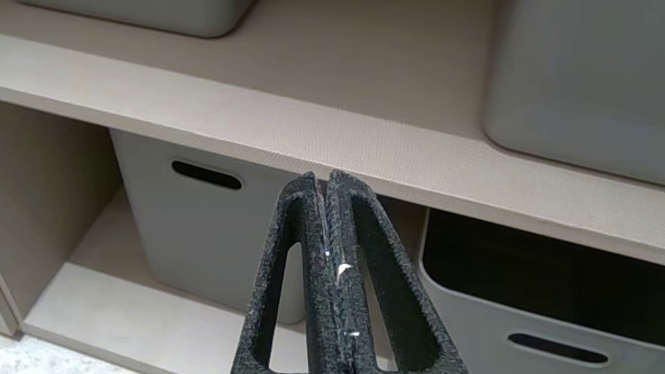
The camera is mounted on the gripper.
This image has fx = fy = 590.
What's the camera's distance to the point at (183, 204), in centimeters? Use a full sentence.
The camera sees the point at (183, 204) at a depth of 65.9cm.
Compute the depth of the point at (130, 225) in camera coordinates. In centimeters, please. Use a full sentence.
The z-distance from the camera to the point at (130, 225) is 88.6cm.
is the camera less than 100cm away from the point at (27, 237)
yes
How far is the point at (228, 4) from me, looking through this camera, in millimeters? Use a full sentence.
The point at (228, 4) sits 506mm from the camera.
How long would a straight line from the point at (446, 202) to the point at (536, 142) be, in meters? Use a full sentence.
Measured point to point, the point at (446, 202) and the point at (536, 142) are 0.077m apart.
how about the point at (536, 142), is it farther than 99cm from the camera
no
